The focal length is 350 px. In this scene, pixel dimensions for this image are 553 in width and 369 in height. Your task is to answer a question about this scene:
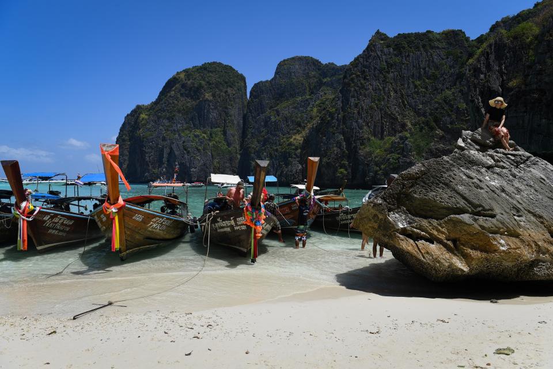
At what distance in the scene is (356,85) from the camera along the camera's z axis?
76062 millimetres

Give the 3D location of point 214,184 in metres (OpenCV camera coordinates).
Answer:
(-3.04, -0.01, 17.02)

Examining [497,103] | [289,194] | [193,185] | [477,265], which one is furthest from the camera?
[289,194]

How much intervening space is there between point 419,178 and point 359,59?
3131 inches

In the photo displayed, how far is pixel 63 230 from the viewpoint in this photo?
1134 cm

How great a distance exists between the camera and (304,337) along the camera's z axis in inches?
172

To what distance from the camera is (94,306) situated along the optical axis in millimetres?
6289

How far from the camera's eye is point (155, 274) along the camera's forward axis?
8.74m

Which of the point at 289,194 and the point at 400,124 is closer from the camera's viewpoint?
the point at 289,194

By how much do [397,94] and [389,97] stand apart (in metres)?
2.48

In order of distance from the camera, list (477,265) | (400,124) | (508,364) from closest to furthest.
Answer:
(508,364), (477,265), (400,124)

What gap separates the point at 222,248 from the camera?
1177cm

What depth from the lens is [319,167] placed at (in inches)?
2960

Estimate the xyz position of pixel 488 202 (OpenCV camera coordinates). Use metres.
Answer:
(3.87, 0.32, 6.33)

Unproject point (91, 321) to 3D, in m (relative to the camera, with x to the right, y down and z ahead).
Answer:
(-2.84, 2.10, 5.33)

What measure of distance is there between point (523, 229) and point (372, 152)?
64.1 meters

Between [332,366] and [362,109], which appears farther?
[362,109]

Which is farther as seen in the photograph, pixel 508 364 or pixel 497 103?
pixel 497 103

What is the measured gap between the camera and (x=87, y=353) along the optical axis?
13.3ft

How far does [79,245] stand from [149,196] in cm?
310

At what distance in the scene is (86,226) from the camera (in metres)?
12.4

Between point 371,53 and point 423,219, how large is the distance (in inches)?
3157

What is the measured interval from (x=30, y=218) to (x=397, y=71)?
80373 millimetres
